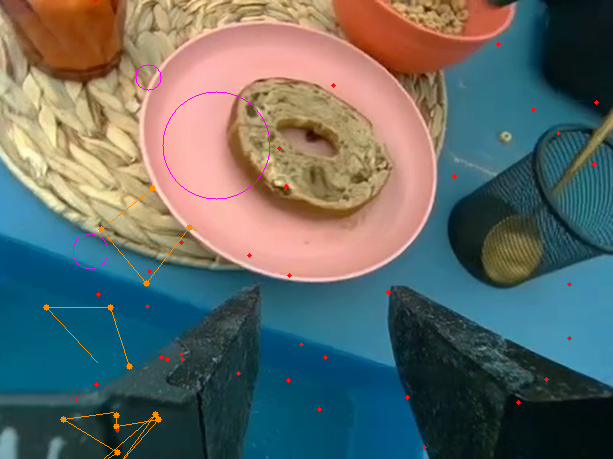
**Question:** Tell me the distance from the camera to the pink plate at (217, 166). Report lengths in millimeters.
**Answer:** 271mm

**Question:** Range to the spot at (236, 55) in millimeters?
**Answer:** 293mm

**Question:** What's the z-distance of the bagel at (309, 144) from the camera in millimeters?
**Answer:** 297mm

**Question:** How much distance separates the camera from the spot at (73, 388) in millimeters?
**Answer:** 215mm

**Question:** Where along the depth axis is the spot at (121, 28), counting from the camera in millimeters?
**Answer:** 261mm

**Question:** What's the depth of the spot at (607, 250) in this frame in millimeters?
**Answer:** 236mm

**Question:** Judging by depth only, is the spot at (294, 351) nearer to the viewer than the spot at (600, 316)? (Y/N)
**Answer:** Y

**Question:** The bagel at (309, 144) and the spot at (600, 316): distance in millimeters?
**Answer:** 279mm

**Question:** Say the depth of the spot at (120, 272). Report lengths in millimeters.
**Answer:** 244mm

